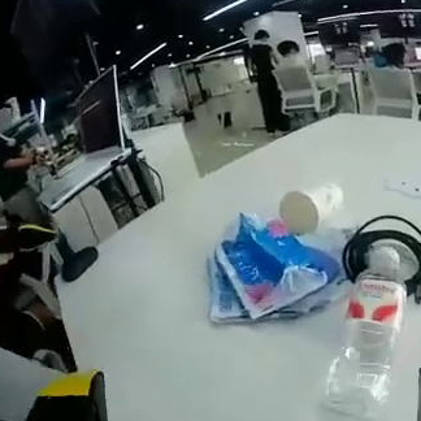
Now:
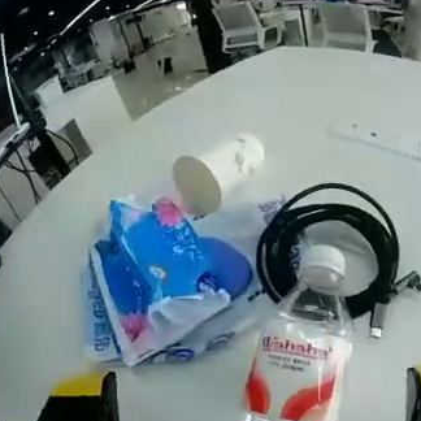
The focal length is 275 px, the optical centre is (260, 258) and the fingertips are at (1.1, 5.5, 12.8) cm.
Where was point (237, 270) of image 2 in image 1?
[330, 265]
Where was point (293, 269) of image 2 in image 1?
[365, 264]
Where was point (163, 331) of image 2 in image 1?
[284, 294]
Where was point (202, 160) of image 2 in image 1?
[307, 195]
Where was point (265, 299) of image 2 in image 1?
[348, 283]
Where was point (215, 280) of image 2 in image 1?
[317, 267]
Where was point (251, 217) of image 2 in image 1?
[336, 237]
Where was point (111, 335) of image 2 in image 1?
[234, 301]
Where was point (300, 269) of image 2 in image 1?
[371, 261]
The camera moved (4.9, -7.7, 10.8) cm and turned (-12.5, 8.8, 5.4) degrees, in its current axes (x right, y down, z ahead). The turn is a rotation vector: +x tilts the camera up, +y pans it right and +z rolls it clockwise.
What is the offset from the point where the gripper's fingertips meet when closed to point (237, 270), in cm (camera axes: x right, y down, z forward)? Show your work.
Same point in image 1: (330, 265)
Lens distortion: small
Without the rotation = (330, 265) rotated by (12.5, -8.8, -5.4) degrees = (285, 200)
Shift in y = 200 - 270 = -70 px
Pixels from centre = 200 - 258 = -58 px
Depth = (focal length * move down - pixels from centre * move ahead) / shift = (275 * (-7.7) - (-58) * 10.8) / (-70) = (-2117.5 - (-626.4)) / (-70) = -1491.1 / (-70) = 21.3 cm
Right of the camera = (x - centre x) * depth / focal length = (237 - 260) * 21.3 / 275 = -1.8 cm
Down from the camera = (y - centre y) * depth / focal length = (270 - 258) * 21.3 / 275 = 0.9 cm
From the fingertips = (right, down, depth) - fingertips = (-1.8, 0.9, 21.3) - (1.1, 5.5, 12.8) = (-2.9, -4.6, 8.5) cm
Is that point where the fingertips would close? no
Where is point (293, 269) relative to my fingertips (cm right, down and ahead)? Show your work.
Same point in image 1: (365, 264)
Lens distortion: small
Without the rotation = (365, 264) rotated by (12.5, -8.8, -5.4) degrees = (318, 197)
Shift in y = 197 - 269 = -72 px
Pixels from centre = 197 - 258 = -61 px
Depth = (focal length * move down - pixels from centre * move ahead) / shift = (275 * (-7.7) - (-61) * 10.8) / (-72) = (-2117.5 - (-658.8)) / (-72) = -1458.7 / (-72) = 20.3 cm
Right of the camera = (x - centre x) * depth / focal length = (293 - 260) * 20.3 / 275 = 2.4 cm
Down from the camera = (y - centre y) * depth / focal length = (269 - 258) * 20.3 / 275 = 0.8 cm
From the fingertips = (right, down, depth) - fingertips = (2.4, 0.8, 20.3) - (1.1, 5.5, 12.8) = (1.3, -4.7, 7.5) cm
Is that point where the fingertips would close? no
